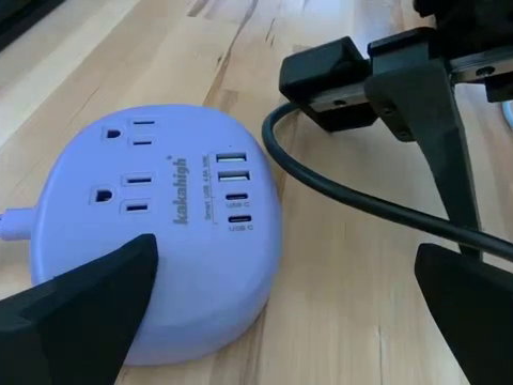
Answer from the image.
If the robot kept only the left half of the image, would the purple power hub still be visible?
Answer: yes
Where would the purple power hub land, top or bottom, once the image is given a quarter-turn counterclockwise?
Answer: bottom
